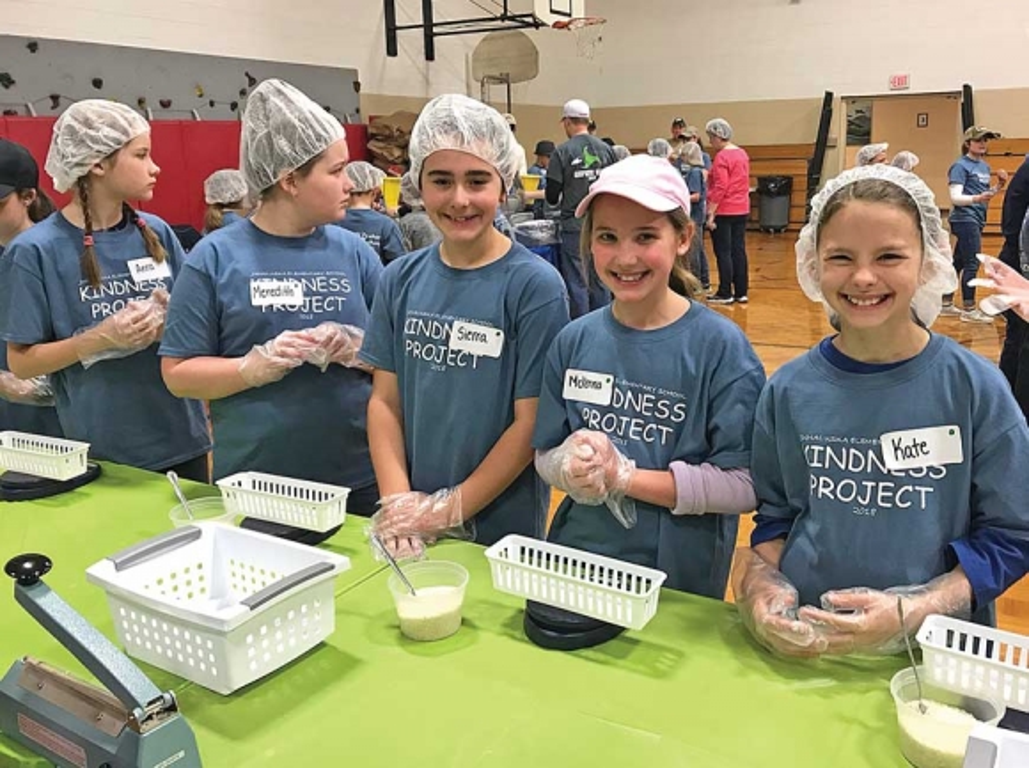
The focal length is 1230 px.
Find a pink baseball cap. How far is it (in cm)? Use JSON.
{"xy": [641, 185], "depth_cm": 200.7}
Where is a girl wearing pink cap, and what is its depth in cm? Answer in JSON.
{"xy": [650, 394], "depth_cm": 203.3}
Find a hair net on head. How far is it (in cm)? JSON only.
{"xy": [932, 240], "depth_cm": 185.9}
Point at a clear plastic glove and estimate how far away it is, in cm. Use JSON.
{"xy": [880, 614], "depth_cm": 173.0}
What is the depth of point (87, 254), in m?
2.612
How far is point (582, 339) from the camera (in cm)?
211.4
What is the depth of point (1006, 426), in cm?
177.7
